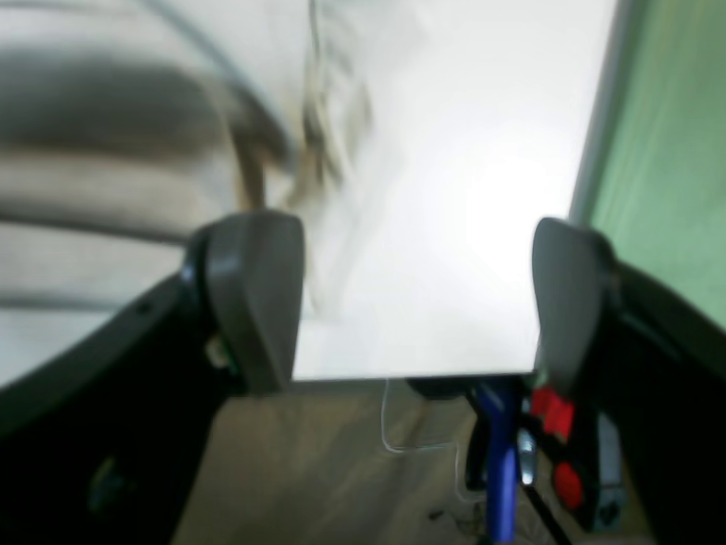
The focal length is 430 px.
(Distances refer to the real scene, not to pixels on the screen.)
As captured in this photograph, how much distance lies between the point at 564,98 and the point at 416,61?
0.233ft

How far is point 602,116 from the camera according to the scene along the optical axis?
0.633 feet

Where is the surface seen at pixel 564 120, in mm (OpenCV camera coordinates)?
(93, -70, 191)

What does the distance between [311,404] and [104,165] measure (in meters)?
1.009

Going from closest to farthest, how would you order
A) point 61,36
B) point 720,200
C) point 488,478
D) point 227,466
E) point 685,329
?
point 685,329 → point 61,36 → point 720,200 → point 488,478 → point 227,466

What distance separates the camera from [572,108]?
7.48 inches

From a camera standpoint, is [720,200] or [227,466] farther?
[227,466]

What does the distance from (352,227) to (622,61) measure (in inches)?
5.71

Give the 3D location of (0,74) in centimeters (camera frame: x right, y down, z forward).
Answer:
(-11.9, -6.5, 15.8)

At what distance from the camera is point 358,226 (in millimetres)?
194

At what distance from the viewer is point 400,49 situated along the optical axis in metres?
0.173

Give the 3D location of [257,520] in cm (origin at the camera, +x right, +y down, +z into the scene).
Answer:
(-27.7, 66.5, 120.1)

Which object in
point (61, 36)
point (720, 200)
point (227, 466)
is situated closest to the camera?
point (61, 36)

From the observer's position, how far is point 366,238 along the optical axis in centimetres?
19.6

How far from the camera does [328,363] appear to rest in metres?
0.213

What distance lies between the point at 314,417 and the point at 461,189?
1027 mm

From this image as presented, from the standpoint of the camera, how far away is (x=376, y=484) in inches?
48.20

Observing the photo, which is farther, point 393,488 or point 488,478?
point 393,488

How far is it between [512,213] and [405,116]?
68 millimetres

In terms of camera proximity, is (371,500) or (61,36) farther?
(371,500)

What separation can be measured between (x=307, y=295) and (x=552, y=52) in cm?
15.2

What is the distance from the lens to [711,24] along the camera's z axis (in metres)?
0.184

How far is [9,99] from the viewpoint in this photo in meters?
0.161
